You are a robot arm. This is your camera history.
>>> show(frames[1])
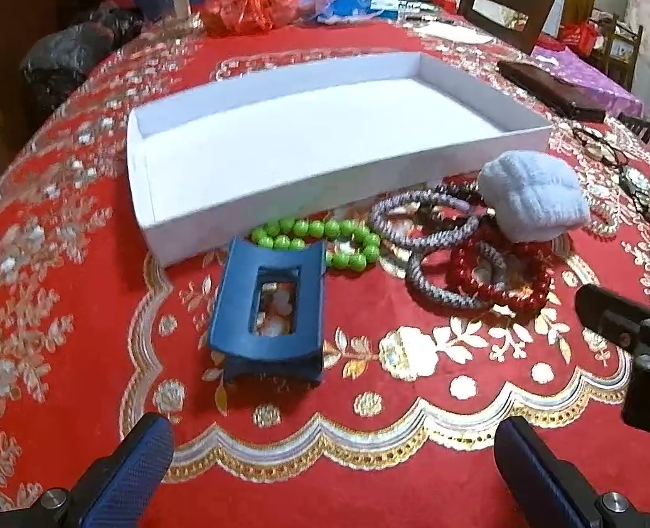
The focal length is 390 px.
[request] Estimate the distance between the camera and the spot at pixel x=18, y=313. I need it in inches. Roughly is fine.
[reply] about 8 inches
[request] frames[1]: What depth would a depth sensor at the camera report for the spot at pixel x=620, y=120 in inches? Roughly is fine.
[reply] about 46 inches
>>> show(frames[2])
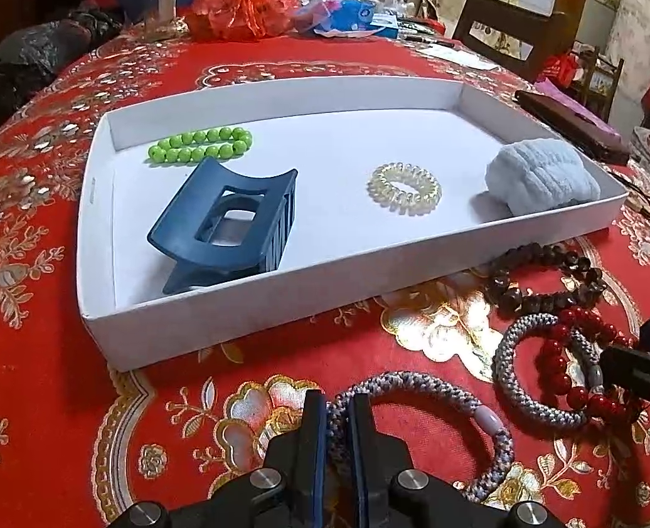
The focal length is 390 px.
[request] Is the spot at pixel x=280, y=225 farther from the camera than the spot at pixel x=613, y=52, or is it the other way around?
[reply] the spot at pixel x=613, y=52
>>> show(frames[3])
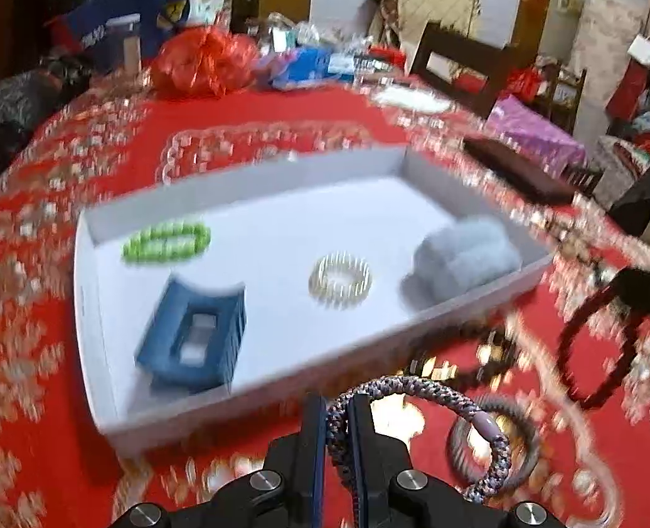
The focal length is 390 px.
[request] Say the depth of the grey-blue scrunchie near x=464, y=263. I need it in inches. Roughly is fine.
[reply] about 10 inches
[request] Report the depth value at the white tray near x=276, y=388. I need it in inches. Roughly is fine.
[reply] about 7 inches
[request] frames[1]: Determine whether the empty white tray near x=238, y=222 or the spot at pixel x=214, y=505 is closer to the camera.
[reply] the spot at pixel x=214, y=505
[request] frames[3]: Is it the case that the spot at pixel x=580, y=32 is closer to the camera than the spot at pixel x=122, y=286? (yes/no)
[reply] no
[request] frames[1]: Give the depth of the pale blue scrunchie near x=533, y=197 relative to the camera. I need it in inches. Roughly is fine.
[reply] about 7 inches
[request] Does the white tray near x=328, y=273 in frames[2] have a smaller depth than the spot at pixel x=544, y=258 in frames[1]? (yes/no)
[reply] yes
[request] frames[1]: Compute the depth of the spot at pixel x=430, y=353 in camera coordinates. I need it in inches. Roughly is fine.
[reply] about 7 inches
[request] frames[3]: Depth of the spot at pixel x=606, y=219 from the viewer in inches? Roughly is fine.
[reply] about 17 inches
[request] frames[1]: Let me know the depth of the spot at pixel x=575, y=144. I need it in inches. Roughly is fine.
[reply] about 13 inches
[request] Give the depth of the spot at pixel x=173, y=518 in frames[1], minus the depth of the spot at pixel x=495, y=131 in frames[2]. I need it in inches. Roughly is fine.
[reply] -8 inches
